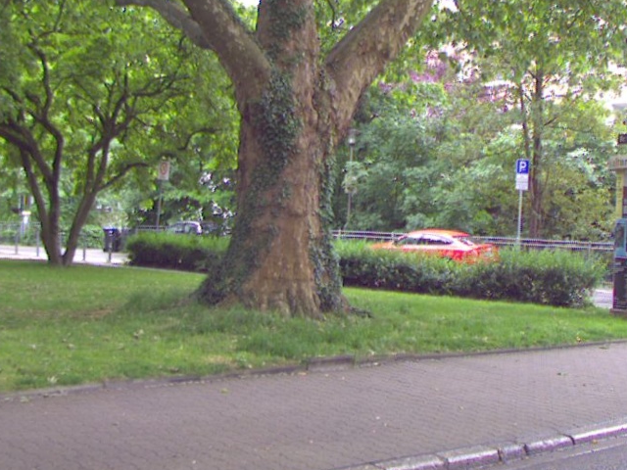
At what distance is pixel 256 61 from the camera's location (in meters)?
11.8

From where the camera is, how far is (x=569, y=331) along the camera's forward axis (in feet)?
44.4

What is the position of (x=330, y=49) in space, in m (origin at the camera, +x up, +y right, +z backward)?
(2.40, 0.21, -13.19)

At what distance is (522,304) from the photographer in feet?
57.7

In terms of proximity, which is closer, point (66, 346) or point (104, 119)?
point (66, 346)

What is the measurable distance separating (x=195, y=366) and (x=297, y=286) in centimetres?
326

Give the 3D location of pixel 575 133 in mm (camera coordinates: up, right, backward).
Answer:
(3482, 9299, -35506)

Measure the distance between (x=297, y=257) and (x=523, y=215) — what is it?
22648 millimetres

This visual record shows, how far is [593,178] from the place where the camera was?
121 feet

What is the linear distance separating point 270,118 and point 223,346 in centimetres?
324

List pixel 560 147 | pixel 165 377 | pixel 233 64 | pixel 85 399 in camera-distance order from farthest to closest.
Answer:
pixel 560 147, pixel 233 64, pixel 165 377, pixel 85 399

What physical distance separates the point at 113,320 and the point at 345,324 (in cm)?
281

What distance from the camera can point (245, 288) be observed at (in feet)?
39.7

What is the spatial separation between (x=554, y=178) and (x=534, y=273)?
14.4m

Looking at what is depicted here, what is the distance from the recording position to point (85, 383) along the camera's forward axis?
8.17 m

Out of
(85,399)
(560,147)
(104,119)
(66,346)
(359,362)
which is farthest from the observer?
(560,147)

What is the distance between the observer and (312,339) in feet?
34.9

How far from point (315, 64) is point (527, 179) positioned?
59.3 ft

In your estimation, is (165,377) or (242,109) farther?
(242,109)

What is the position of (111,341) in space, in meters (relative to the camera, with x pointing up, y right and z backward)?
(-1.06, -2.11, -9.97)

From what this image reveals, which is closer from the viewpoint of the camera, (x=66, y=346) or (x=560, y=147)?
(x=66, y=346)

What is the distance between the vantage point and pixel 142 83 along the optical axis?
2651 centimetres

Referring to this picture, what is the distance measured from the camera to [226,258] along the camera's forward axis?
40.6 ft
